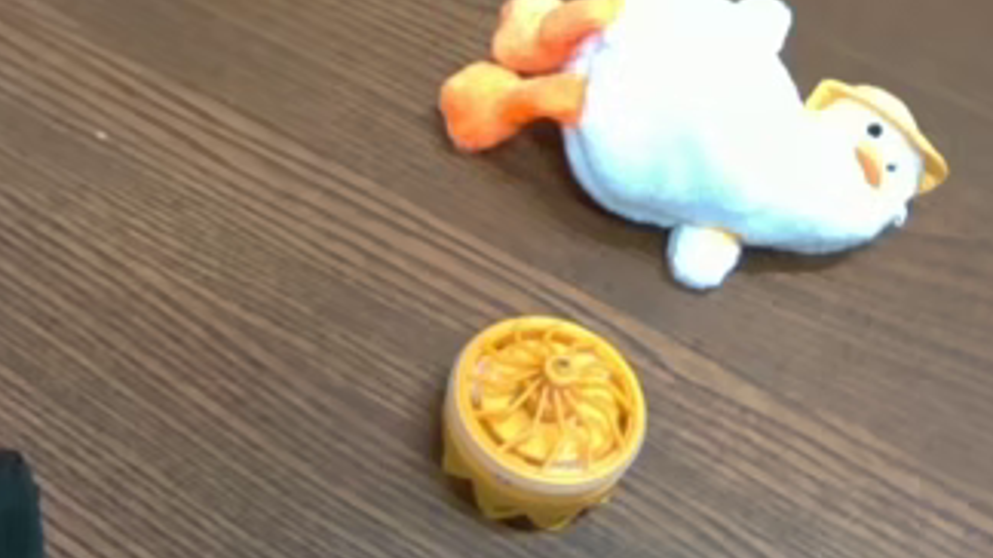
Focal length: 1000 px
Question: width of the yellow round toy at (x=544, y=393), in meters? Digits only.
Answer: 0.050

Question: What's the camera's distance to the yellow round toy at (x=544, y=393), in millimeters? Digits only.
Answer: 250

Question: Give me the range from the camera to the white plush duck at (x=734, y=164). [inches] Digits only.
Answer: 12.2

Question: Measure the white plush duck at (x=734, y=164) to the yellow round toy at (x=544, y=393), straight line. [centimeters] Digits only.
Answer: 10.2

